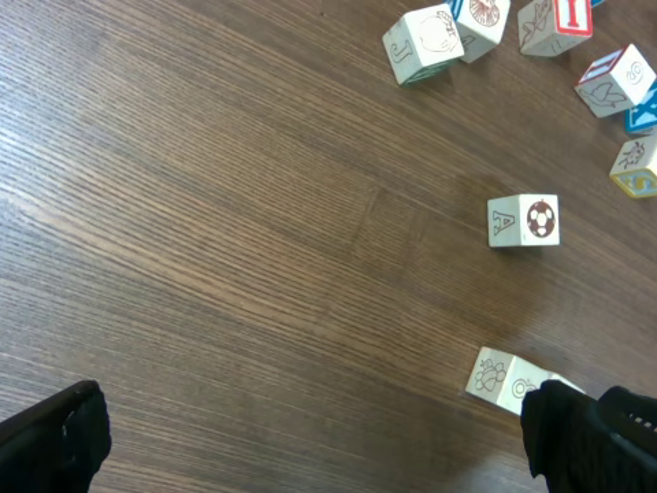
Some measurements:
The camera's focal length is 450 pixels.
* **fingertips to the W-marked cube seen at [652, 159] along approach axis (cm):** 22
* **side offset the W-marked cube seen at [652, 159] (cm; positive means right):** 22
